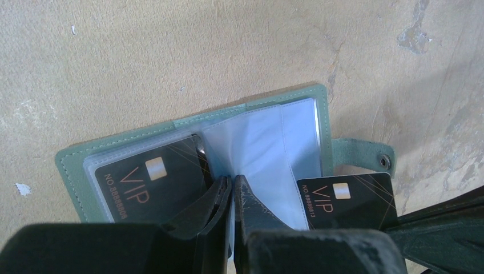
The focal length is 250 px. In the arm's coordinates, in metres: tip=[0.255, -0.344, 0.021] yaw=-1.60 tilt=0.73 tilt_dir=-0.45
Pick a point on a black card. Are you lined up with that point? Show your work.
Black card: at (348, 202)
Where the gripper would land if it went straight down: (228, 175)
Error right in the image ≈ 0.062 m
Error up in the image ≈ -0.010 m
Image right, in the arm's axes = (cos(yaw), sin(yaw)) = (cos(-1.60), sin(-1.60)) = (-0.029, -1.000)
Image up, in the arm's axes = (-sin(yaw), cos(yaw)) = (1.000, -0.029)
Move = error right * image right + error up * image up = 0.062 * (-0.029, -1.000) + (-0.010) * (1.000, -0.029) = (-0.012, -0.062) m
Goal = tip + move = (0.255, -0.344) + (-0.012, -0.062) = (0.243, -0.406) m
Distance to move = sqrt((-0.012)^2 + (-0.062)^2) = 0.063 m
Lined up (within 0.02 m)? 0.063 >= 0.02, so no
